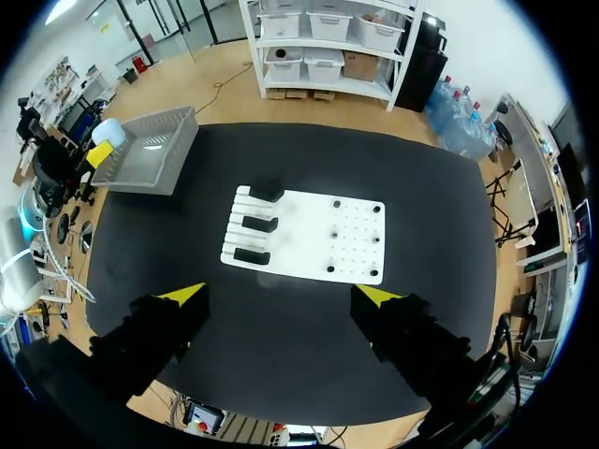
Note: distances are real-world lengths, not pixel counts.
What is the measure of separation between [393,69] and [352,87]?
19.50 inches

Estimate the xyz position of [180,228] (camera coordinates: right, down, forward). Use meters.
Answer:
(-0.228, 0.022, 0.377)

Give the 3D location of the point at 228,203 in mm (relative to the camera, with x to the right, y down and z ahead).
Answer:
(-118, -30, 388)

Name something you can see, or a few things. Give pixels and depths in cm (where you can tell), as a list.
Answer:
- held case [108, 129]
- box [151, 151]: 47.3 cm
- board [309, 257]: 33.7 cm

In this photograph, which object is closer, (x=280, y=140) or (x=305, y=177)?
(x=305, y=177)

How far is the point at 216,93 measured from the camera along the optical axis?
5.436 ft

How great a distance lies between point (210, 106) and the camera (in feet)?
5.206

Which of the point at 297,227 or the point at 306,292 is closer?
the point at 306,292

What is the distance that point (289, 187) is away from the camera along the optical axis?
388 mm

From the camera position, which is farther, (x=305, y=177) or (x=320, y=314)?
(x=305, y=177)

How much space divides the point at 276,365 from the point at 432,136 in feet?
6.266

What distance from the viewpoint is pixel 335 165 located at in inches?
15.69

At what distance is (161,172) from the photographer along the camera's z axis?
348 millimetres

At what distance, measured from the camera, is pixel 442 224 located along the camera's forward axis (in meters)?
0.336

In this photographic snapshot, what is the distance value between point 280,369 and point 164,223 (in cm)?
38.6

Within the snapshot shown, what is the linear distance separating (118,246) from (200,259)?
0.900ft

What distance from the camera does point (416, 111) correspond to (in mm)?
1376

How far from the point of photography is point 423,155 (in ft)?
1.292
